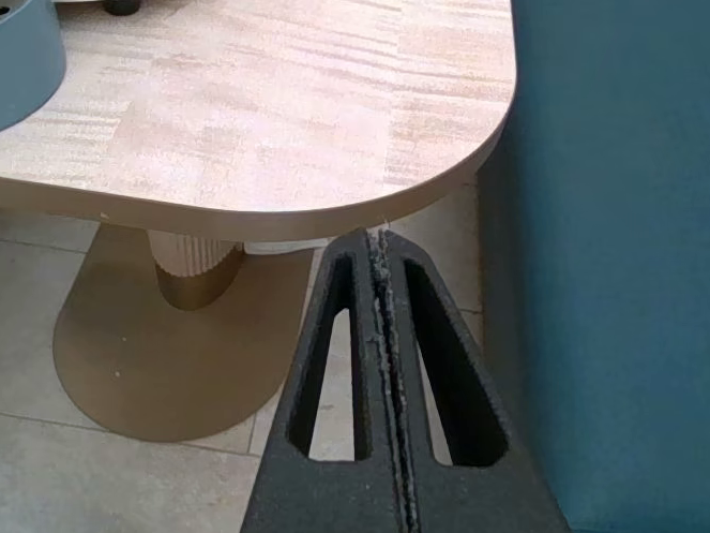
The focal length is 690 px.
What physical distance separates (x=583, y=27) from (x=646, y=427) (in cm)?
60.1

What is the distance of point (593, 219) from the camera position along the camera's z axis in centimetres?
71.1

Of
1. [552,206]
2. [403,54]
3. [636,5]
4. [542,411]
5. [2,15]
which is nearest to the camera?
[2,15]

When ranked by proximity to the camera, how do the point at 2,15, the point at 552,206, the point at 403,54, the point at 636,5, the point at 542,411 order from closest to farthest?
the point at 2,15
the point at 403,54
the point at 542,411
the point at 552,206
the point at 636,5

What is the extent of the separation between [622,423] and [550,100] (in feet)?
1.408

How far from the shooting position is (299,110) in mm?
338

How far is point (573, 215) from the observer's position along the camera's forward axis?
0.715m

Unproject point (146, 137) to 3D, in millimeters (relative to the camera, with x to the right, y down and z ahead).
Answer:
(-99, -60, 317)

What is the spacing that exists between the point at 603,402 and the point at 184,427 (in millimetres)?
599

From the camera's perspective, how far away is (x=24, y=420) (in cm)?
92.5

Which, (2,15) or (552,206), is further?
(552,206)

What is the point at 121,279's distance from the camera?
111.0 centimetres

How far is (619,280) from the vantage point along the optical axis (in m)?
0.660

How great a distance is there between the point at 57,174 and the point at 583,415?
44.5cm

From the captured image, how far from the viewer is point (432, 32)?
390 mm

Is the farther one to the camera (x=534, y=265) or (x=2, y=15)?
(x=534, y=265)

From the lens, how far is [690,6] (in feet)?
3.299

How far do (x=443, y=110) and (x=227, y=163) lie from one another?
4.45 inches

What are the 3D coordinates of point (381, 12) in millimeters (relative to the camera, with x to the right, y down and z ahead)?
(14, -146, 400)

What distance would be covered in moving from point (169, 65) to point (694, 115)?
0.695 metres

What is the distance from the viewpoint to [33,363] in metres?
0.985

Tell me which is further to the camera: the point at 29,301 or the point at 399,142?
the point at 29,301

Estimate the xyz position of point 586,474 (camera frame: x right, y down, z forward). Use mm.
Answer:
(179, 163, 544)
